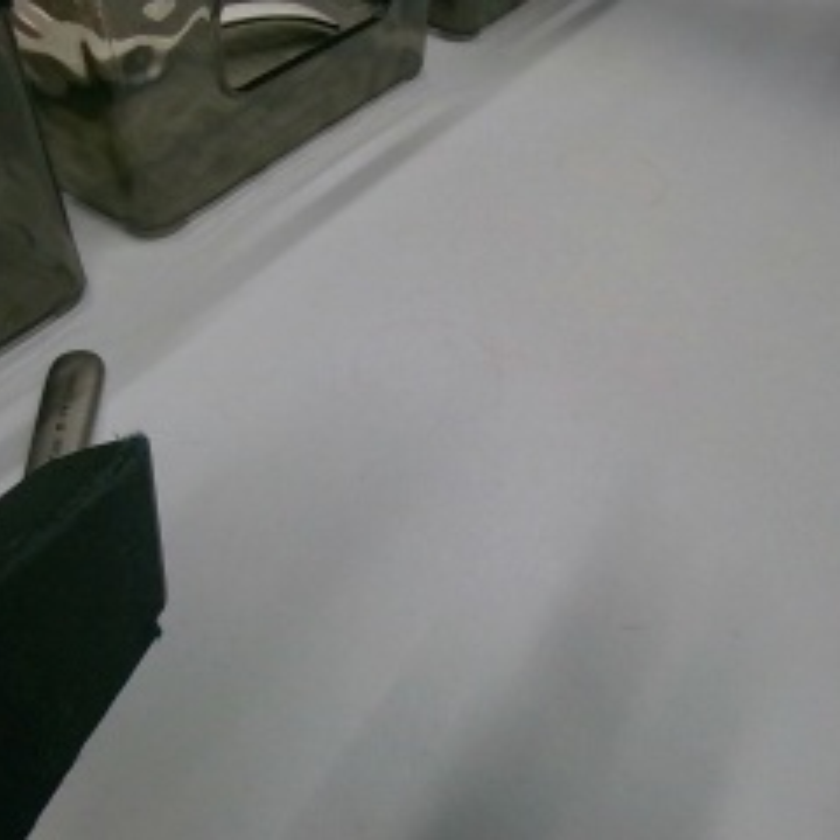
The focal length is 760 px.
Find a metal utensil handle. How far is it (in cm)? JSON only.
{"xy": [64, 407], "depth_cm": 18.0}
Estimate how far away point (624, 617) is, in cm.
16.3
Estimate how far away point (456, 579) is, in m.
0.165
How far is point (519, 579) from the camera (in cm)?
16.7
